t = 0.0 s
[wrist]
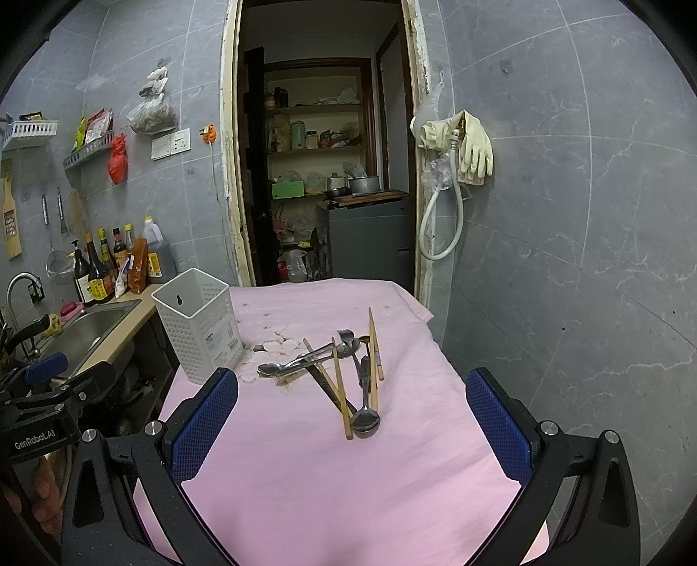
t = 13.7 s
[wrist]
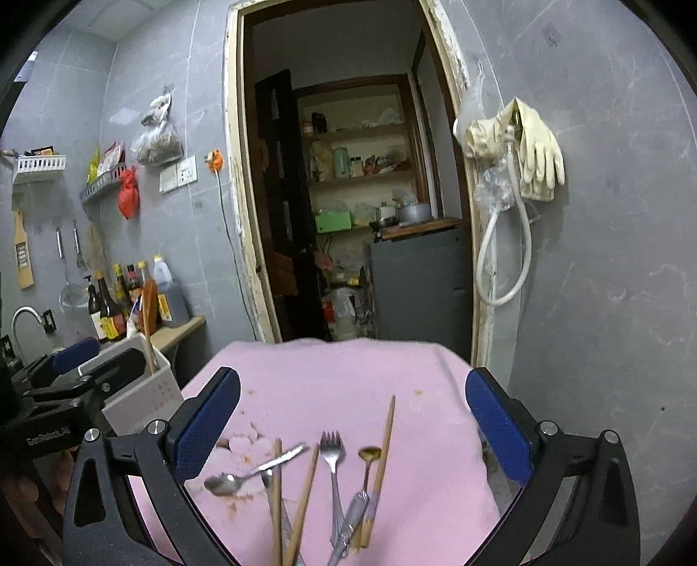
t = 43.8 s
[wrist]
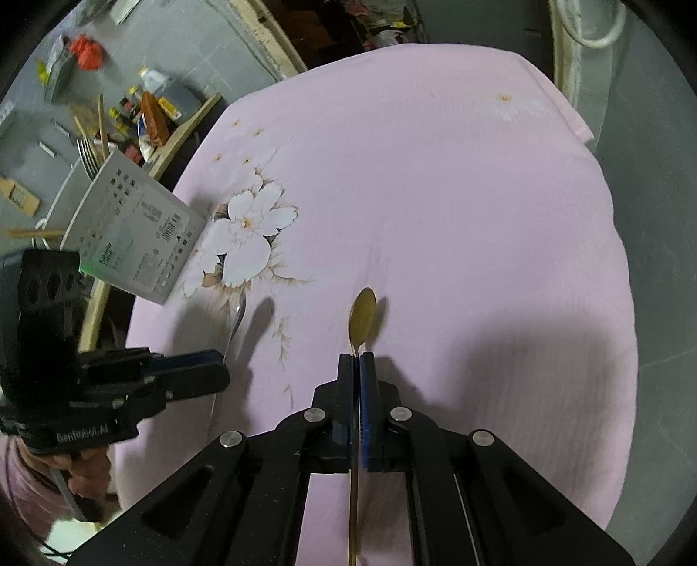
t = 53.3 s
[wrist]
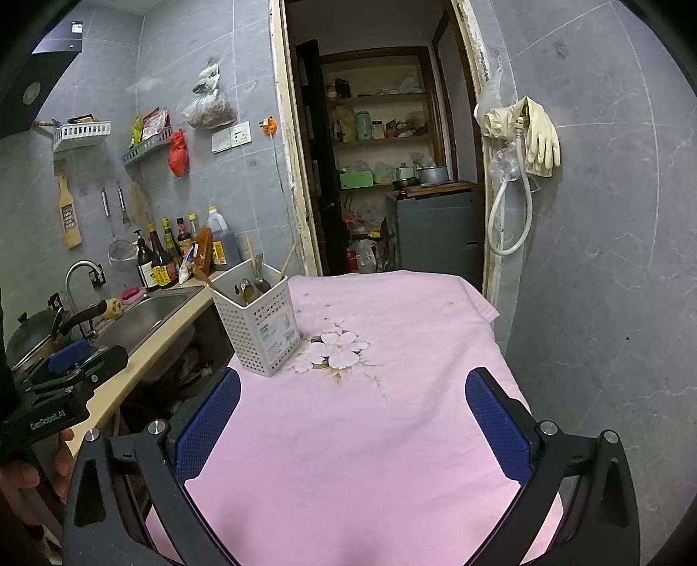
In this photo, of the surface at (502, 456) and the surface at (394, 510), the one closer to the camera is the surface at (502, 456).
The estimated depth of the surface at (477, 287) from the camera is 54.1 in.
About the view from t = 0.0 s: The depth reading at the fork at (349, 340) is 19.0 in.
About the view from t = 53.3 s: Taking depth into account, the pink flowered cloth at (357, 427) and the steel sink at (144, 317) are 38.4 in apart.
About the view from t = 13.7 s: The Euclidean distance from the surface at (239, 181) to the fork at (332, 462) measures 30.4 in.
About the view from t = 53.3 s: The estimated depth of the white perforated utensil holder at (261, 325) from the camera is 15.5 in.
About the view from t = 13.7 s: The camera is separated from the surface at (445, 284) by 44.5 in.
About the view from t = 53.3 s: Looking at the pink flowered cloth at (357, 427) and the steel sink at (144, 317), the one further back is the steel sink.
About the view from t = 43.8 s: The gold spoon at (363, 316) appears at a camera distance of 5.2 in.
